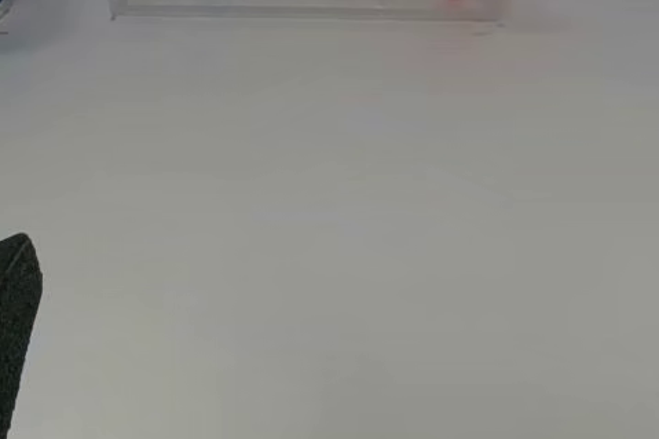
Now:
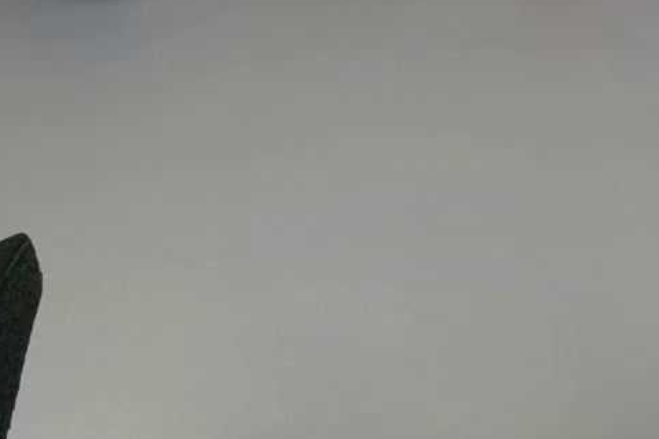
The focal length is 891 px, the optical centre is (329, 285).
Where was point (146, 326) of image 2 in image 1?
[46, 425]
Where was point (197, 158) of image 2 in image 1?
[97, 239]
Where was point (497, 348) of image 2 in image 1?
out of view
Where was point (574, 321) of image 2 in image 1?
[448, 421]
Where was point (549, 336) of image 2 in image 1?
[425, 436]
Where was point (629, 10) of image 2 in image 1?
[513, 85]
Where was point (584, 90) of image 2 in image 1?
[467, 172]
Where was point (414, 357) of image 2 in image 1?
out of view
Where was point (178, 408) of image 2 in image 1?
out of view
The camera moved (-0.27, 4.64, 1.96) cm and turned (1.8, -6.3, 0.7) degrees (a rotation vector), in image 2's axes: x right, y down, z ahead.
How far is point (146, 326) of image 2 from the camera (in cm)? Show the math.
In image 1: (46, 425)
Lens distortion: small
Without the rotation = (46, 425) rotated by (-1.8, 6.3, -0.7) degrees = (151, 452)
Disparity in y = 452 - 326 = 126 px
Pixels from centre = 452 - 285 = 167 px
Depth = (focal length * move down - pixels from centre * move ahead) / disparity = (891 * 4.64 - 167 * 1.96) / 126 = (4134.24 - 327.32) / 126 = 3806.92 / 126 = 30.2 cm
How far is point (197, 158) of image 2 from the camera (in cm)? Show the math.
In image 1: (97, 239)
Lens distortion: small
Without the rotation = (97, 239) rotated by (-1.8, 6.3, -0.7) degrees = (199, 270)
Disparity in y = 270 - 158 = 112 px
Pixels from centre = 270 - 285 = -15 px
Depth = (focal length * move down - pixels from centre * move ahead) / disparity = (891 * 4.64 - (-15) * 1.96) / 112 = (4134.24 - (-29.4)) / 112 = 4163.64 / 112 = 37.2 cm
